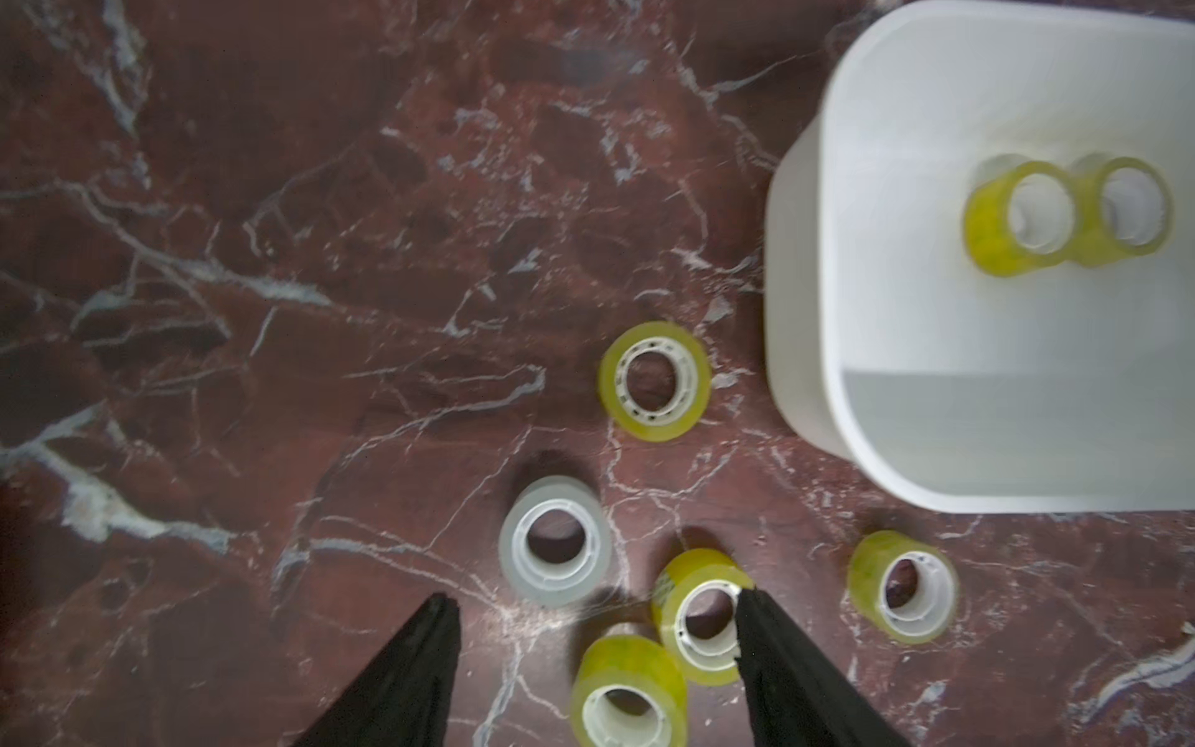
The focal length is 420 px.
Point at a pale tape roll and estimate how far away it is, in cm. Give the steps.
Pixel: (554, 584)
Edges: (509, 512), (605, 572)
Apparent size = sqrt((605 - 509)**2 + (572 - 512)**2) = 113 px
Actual size ~ 4.6 cm
Distance from the camera = focal length * actual size / apparent size = 420 * 4.6 / 113 = 17.1 cm
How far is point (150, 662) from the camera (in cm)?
17.3
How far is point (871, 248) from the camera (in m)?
0.205
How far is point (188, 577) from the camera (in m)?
0.176
